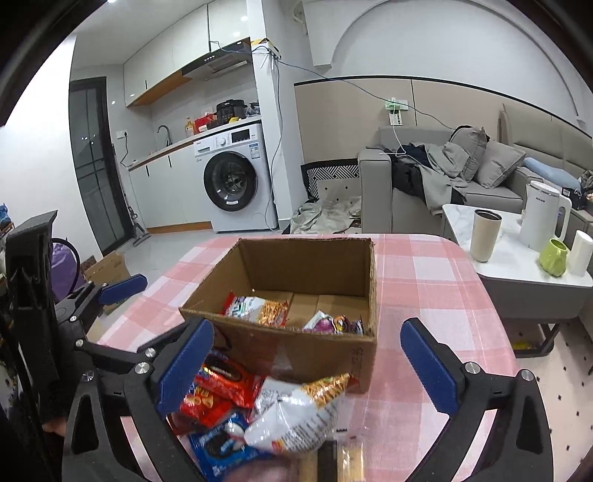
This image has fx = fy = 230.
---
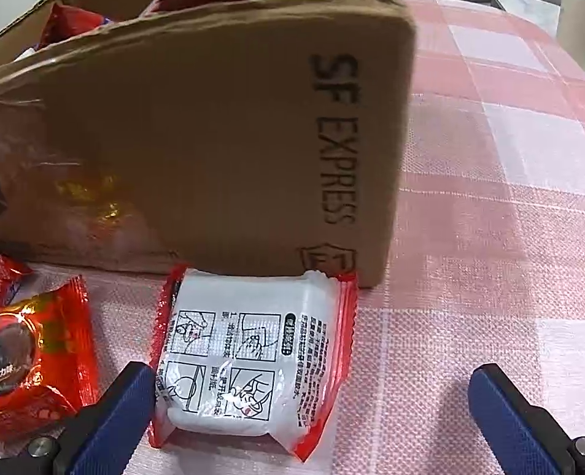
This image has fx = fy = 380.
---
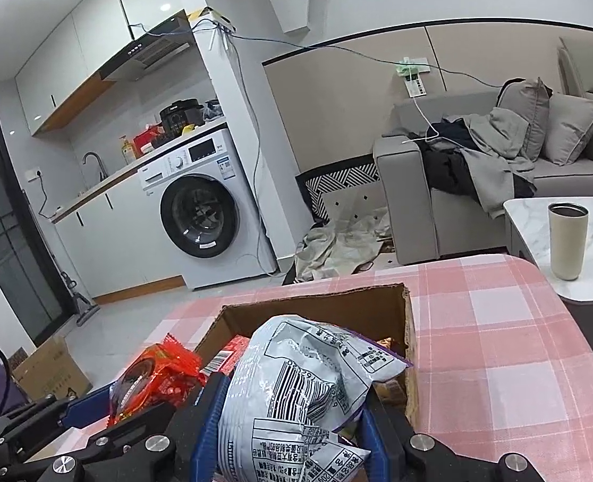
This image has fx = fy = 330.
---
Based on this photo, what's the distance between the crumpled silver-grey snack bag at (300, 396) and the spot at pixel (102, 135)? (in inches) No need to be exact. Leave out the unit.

153

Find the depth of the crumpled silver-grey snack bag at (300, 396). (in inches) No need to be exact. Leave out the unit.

4

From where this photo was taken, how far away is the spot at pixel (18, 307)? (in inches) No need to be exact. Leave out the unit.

86

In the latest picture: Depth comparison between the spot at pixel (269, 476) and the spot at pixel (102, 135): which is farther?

spot at pixel (102, 135)

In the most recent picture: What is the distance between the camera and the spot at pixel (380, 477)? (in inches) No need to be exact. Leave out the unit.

3

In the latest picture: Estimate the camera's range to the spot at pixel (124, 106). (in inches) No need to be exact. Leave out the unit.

115

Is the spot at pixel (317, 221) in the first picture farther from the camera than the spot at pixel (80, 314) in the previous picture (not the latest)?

yes

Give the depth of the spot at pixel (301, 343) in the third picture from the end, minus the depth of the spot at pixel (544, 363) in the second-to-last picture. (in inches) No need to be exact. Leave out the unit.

3

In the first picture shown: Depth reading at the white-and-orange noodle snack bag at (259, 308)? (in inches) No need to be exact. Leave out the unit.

12

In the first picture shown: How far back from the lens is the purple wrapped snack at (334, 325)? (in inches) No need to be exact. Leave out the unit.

10

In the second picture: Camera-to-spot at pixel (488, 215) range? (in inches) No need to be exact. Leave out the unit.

6

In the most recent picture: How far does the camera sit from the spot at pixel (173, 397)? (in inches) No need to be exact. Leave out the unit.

7

